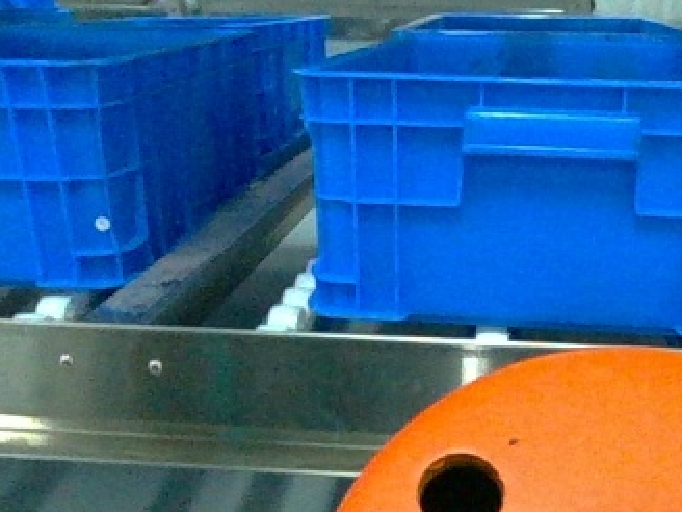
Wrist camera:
nearer to lens (the spot at (213,90) / the spot at (441,180)) ... The spot at (441,180).
measured depth of the spot at (570,173) ... 19.9 inches.
the spot at (612,325) distance from viewpoint ... 21.1 inches.
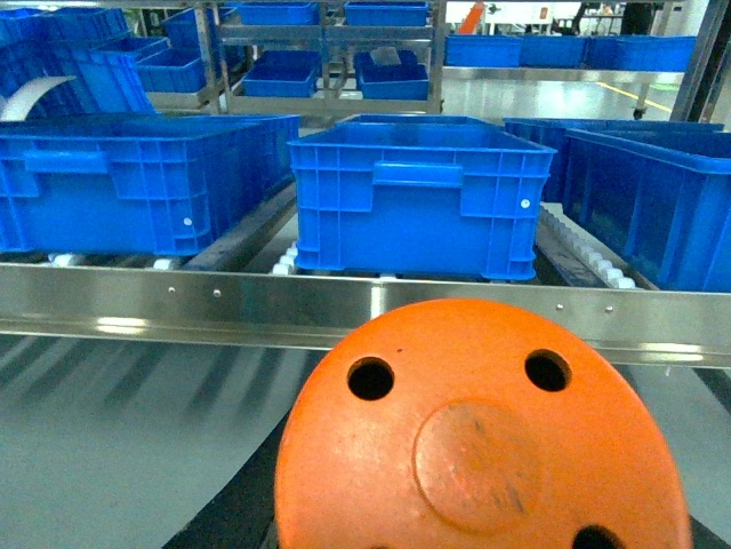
nearer to lens (the orange cap at (480,447) / the spot at (568,294)) ... The orange cap at (480,447).
measured depth of the spot at (674,358) ... 21.5 inches.
the spot at (358,267) distance from viewpoint ... 23.8 inches.
